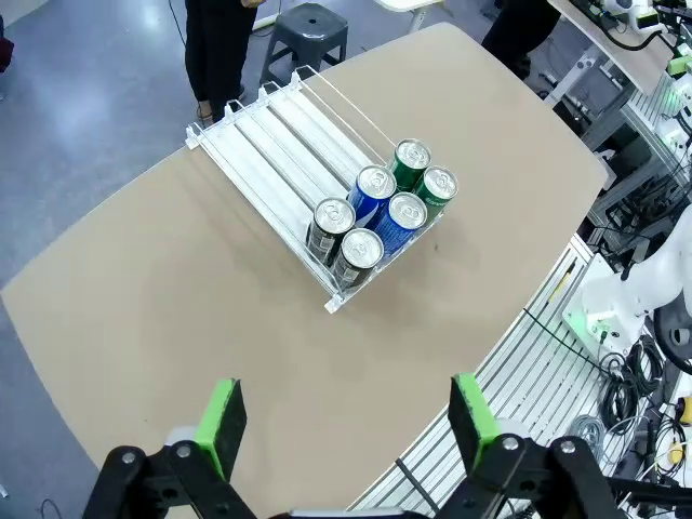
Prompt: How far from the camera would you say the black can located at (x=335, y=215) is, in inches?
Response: 18.8 inches

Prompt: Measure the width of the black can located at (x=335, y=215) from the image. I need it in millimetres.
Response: 42 millimetres

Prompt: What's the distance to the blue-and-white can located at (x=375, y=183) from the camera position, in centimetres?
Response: 48.5 centimetres

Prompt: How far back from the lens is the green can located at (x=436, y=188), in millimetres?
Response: 504 millimetres

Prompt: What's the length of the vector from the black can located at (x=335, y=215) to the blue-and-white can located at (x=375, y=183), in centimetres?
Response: 6.6 centimetres

